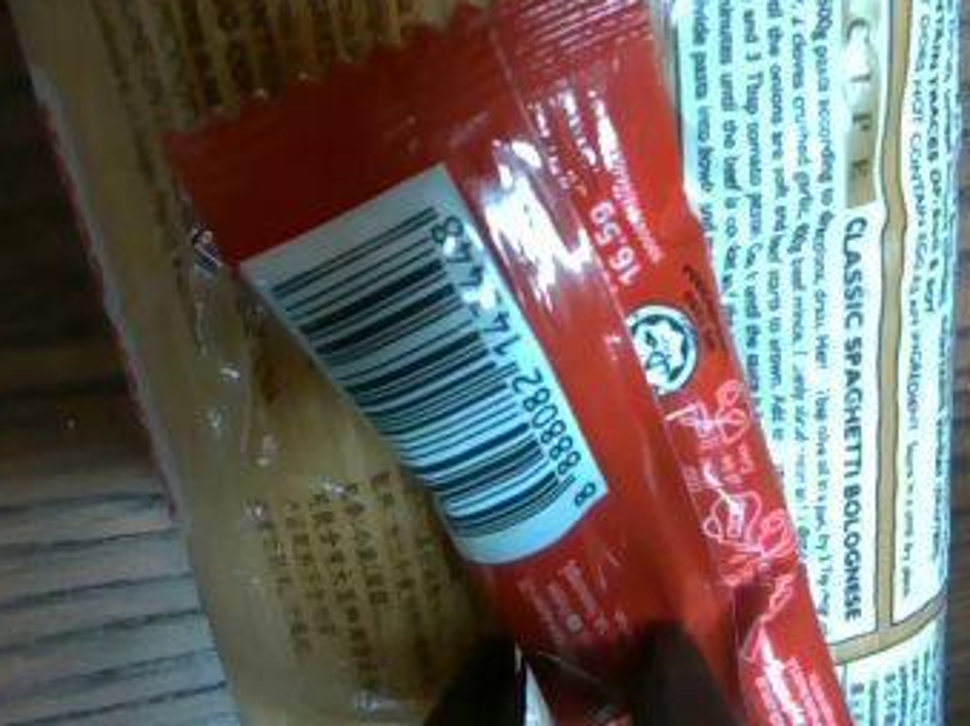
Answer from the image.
Would the barcode at (384,290) make it through a 27 mm-wide passage?
(1) No
(2) Yes
Answer: (2)
What's the camera depth reading for the packet at (442,207)?
(1) 66 mm
(2) 136 mm
(3) 32 mm
Answer: (1)
What's the camera depth reading for the barcode at (384,290)?
(1) 128 mm
(2) 68 mm
Answer: (2)
